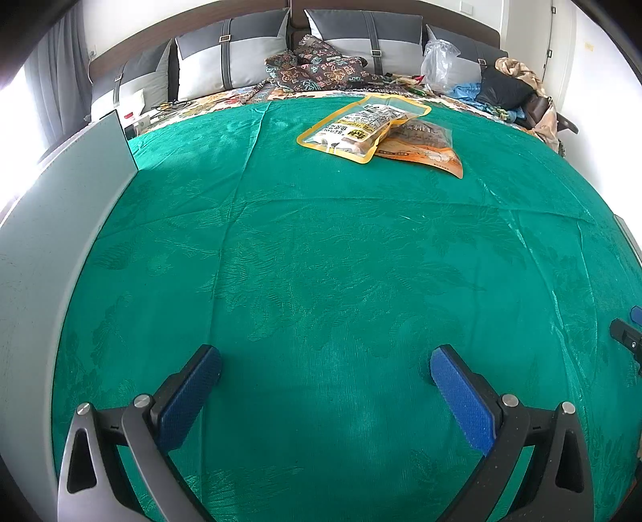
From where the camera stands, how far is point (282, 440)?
9.0 cm

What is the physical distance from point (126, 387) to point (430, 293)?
0.609ft

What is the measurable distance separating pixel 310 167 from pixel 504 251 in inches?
7.21

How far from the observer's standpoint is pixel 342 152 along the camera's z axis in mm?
221

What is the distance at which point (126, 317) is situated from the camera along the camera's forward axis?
4.81 inches

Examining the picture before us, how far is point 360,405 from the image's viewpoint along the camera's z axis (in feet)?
0.326

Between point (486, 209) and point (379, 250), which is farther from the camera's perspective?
point (486, 209)

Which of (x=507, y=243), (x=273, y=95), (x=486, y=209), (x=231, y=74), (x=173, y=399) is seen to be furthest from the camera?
(x=231, y=74)

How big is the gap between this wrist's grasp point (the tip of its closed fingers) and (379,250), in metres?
0.066

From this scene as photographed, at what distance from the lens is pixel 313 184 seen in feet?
0.643

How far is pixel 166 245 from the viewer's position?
15.8cm

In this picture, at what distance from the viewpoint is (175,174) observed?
22.4 cm

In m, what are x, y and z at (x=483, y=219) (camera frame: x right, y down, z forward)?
(0.137, -0.049, 0.177)

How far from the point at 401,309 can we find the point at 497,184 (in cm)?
21.8

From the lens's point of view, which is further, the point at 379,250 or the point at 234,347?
the point at 379,250

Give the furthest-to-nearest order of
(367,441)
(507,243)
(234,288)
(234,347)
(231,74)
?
1. (231,74)
2. (507,243)
3. (234,288)
4. (234,347)
5. (367,441)

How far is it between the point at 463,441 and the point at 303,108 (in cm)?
44.4

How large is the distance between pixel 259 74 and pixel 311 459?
47.04 inches

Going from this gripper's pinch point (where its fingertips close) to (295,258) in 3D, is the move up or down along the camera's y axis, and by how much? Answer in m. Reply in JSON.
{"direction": "up", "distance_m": 0.045}

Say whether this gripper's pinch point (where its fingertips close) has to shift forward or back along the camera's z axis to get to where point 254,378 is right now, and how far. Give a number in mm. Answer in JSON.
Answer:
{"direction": "back", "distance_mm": 24}

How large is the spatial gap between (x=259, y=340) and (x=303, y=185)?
0.134 metres

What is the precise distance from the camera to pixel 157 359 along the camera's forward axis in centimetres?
10.8

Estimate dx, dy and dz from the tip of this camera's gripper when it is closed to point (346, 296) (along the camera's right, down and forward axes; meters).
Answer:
(0.012, -0.024, 0.003)

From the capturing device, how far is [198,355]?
9.5cm

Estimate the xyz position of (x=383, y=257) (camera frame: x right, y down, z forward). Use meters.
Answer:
(0.037, -0.012, 0.149)

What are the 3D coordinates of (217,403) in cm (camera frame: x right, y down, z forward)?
(-5.1, 6.0, 9.8)

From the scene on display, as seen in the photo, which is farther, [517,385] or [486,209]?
[486,209]
